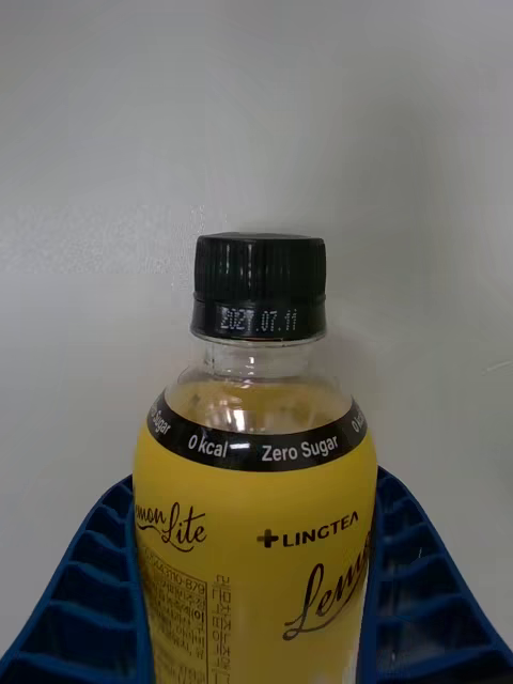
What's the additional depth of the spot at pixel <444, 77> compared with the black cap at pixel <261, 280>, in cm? 2.5
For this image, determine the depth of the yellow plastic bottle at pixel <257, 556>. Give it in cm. 9.3
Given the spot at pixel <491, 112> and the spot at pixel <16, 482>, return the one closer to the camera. spot at pixel <491, 112>
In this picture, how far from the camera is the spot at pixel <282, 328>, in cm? 9.8
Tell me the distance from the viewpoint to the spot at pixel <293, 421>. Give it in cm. 9.8
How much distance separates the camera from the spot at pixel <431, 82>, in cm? 12.1
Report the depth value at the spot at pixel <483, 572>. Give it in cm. 16.8
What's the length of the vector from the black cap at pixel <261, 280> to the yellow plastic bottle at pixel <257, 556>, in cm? 6.2
